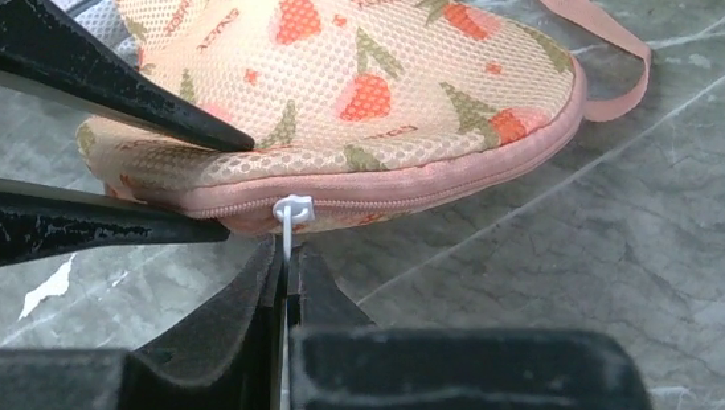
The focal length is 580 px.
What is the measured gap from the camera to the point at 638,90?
0.811 feet

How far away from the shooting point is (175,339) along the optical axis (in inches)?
3.17

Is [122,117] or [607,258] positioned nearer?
[122,117]

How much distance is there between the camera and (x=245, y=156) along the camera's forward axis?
147mm

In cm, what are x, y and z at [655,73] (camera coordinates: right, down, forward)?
(12.4, -5.6, 25.1)

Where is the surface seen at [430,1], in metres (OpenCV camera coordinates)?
(0.024, -0.073, 0.205)

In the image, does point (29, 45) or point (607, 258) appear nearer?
point (29, 45)

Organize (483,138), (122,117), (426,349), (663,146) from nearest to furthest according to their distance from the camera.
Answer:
1. (426,349)
2. (122,117)
3. (483,138)
4. (663,146)

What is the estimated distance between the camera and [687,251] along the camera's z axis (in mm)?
220

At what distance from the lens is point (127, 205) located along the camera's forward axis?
136mm

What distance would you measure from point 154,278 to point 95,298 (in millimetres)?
34

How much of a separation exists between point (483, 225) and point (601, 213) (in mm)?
45

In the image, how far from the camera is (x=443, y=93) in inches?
6.92

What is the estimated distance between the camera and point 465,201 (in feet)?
0.820

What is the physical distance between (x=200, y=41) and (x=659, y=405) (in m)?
0.203

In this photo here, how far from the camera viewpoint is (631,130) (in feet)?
0.800

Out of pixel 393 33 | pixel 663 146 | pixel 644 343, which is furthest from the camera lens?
pixel 663 146

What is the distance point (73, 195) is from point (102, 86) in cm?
3.2

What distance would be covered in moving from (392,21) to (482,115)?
51mm

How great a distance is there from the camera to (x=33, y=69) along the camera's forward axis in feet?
0.337

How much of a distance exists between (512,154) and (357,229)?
0.372ft

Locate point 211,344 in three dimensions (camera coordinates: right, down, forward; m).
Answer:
(-0.021, 0.019, 0.079)

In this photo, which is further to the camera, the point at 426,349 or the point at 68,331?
the point at 68,331
